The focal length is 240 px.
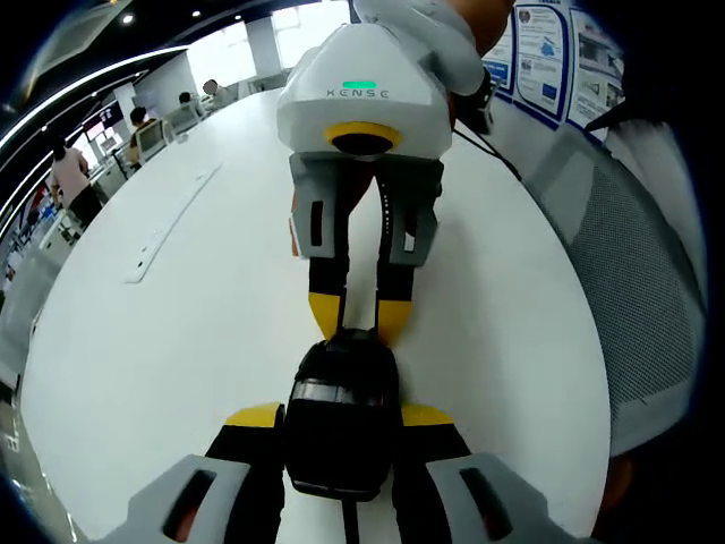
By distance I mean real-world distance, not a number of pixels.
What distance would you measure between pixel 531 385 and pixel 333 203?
0.204 meters

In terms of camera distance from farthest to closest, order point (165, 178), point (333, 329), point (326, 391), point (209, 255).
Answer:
1. point (165, 178)
2. point (209, 255)
3. point (333, 329)
4. point (326, 391)

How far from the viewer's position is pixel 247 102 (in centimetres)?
95.5

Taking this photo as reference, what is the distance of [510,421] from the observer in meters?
0.130

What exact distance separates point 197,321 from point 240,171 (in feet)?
0.983

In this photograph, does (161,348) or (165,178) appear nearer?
(161,348)

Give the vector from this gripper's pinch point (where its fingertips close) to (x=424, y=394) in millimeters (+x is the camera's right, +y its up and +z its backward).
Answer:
(50, -18, -37)

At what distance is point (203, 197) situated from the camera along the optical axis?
33.4cm

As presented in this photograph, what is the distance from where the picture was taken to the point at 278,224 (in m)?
0.265

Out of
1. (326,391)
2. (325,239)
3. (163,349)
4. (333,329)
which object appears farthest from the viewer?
(163,349)

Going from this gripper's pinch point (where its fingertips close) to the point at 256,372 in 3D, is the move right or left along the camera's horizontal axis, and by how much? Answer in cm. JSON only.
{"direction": "left", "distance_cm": 7.6}

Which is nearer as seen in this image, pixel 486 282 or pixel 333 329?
pixel 333 329

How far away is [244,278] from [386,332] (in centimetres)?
15.1

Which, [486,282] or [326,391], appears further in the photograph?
[486,282]

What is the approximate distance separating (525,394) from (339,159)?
0.215m

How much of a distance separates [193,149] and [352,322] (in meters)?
0.767

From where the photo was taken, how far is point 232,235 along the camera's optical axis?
0.265m

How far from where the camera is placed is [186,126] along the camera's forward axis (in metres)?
2.554

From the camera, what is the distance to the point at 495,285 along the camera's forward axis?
0.198 meters

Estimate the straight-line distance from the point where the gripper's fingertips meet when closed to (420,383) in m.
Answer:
0.065

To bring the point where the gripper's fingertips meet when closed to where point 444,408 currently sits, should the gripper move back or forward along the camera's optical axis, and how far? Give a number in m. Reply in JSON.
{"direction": "forward", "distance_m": 0.029}

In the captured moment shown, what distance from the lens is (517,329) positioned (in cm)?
17.1

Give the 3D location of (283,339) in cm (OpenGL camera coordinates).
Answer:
(-5.2, -4.2, -18.5)

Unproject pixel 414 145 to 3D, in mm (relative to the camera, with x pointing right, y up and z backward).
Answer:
(25, 53, -77)

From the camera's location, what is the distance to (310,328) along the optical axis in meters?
0.189

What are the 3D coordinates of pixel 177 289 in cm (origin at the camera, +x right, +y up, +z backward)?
(-19.6, -0.3, -22.4)

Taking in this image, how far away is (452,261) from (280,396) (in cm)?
19.3
